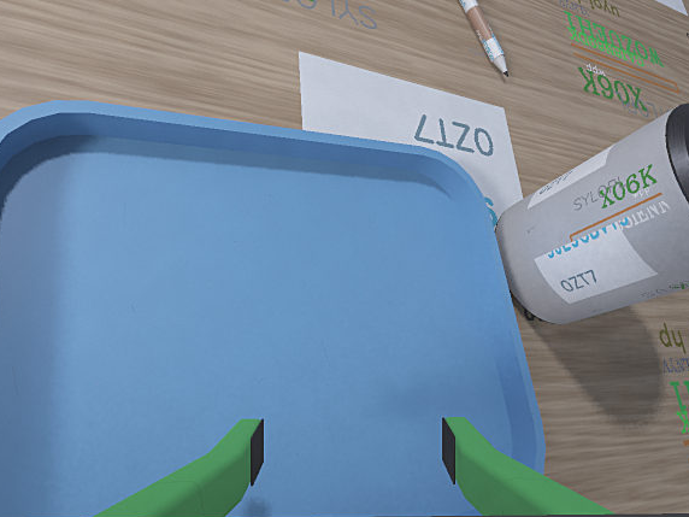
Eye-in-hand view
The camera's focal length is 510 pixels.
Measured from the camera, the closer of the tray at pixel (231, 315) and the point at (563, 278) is the tray at pixel (231, 315).
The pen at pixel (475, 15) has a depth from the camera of 34.1 centimetres.
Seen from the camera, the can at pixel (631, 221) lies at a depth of 20.8 centimetres.
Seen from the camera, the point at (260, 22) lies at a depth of 26.7 centimetres.
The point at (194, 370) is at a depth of 19.2 centimetres.
